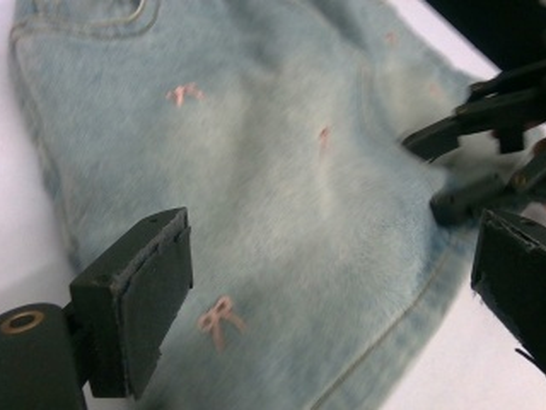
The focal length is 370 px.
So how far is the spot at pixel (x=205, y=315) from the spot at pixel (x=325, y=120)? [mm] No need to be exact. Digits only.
119

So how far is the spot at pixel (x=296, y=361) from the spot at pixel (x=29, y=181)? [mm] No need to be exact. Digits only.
129

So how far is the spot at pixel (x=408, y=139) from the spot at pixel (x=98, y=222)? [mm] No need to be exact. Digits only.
193

